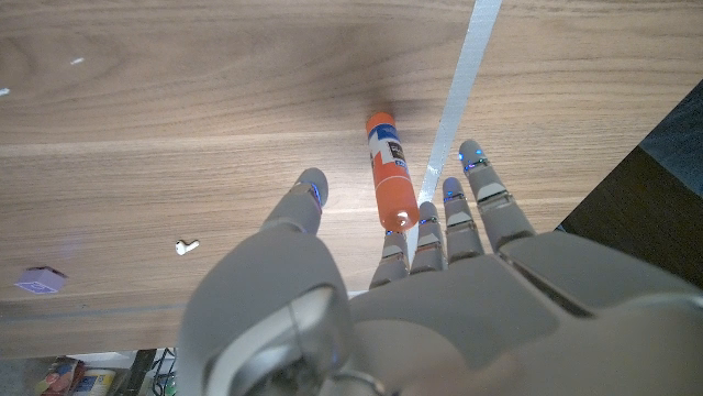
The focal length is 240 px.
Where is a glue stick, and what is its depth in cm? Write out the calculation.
Pixel: (397, 201)
Opposite edges: (374, 174), (407, 169)
Apparent size = sqrt((407 - 374)**2 + (174 - 169)**2) = 33 px
Real size ~ 2.3 cm
Distance from the camera = focal length * real size / apparent size = 240 * 2.3 / 33 = 16.7 cm
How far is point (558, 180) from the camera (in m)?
0.296
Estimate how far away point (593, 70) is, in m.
0.203
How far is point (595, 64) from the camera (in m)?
0.199
